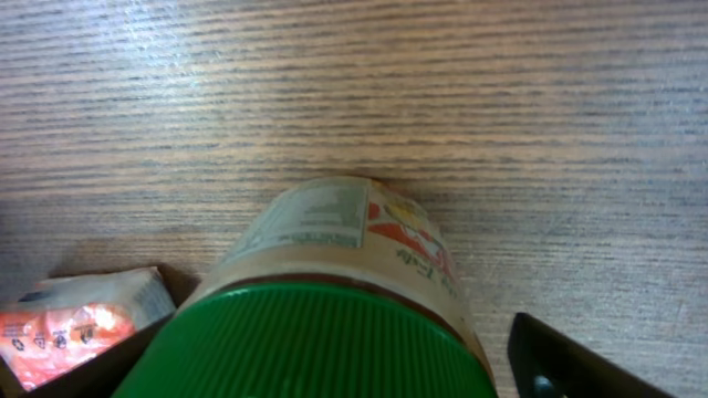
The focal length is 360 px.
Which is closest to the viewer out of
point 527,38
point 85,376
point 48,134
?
point 85,376

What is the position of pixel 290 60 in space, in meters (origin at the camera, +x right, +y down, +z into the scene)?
(-0.017, -0.040, 0.104)

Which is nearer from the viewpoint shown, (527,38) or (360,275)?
(360,275)

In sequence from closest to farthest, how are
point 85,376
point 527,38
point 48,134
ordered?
point 85,376 < point 527,38 < point 48,134

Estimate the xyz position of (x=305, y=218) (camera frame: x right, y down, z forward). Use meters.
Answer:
(-0.011, 0.005, 0.086)

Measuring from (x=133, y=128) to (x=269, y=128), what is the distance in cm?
4.5

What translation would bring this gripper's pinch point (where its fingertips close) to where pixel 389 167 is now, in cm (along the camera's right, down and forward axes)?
(1.3, -4.4, 1.7)

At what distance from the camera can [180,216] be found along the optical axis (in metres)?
0.124

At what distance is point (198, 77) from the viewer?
0.108 metres

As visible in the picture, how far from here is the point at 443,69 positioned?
0.101 meters

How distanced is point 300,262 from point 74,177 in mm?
105

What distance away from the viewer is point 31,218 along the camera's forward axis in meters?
0.131

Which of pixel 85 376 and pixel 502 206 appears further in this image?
pixel 502 206

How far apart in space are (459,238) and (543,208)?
0.027 meters

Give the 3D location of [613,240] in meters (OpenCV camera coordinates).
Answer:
(0.084, 0.013, 0.113)

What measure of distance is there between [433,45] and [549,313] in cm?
9.8

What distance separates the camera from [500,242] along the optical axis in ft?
0.383

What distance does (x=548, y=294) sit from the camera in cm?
12.2

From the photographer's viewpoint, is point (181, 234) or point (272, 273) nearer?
point (272, 273)

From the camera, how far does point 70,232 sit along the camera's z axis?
0.131 meters

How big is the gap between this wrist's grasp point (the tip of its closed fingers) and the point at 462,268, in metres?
0.048

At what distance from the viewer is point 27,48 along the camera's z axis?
4.33 inches

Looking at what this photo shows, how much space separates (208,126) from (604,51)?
0.380 feet

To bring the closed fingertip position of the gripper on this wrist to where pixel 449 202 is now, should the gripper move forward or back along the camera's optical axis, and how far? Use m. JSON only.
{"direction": "forward", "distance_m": 0.019}

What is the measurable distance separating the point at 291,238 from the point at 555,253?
0.294ft

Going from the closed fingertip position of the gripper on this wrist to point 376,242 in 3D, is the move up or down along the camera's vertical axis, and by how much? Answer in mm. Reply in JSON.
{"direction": "up", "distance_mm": 25}

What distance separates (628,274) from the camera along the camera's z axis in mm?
117
